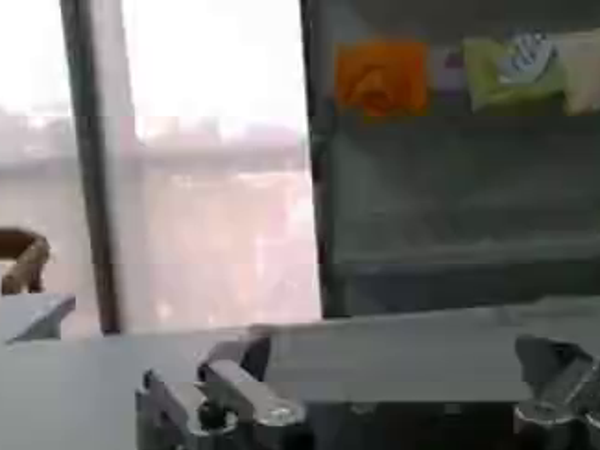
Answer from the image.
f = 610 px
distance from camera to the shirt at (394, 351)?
2.0 feet
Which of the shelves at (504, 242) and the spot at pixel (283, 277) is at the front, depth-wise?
The shelves at (504, 242)
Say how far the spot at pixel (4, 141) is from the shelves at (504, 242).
5.1 feet
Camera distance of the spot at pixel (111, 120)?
6.2 feet
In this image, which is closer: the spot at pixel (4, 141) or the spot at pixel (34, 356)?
The spot at pixel (34, 356)
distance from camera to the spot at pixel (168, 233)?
6.3 feet
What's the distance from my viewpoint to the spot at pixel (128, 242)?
6.4 feet
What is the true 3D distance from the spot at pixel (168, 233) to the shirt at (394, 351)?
4.6 feet
